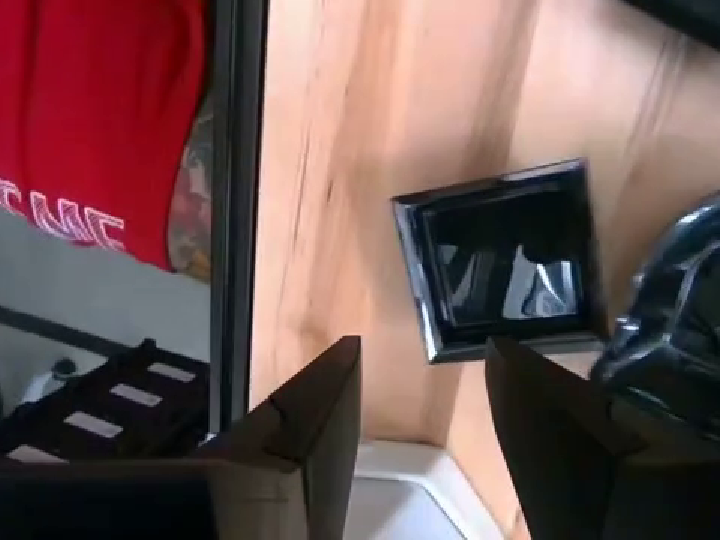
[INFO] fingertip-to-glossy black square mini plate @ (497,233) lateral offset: Right 29 millimeters.
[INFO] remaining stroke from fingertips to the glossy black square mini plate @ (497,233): 67 millimeters.
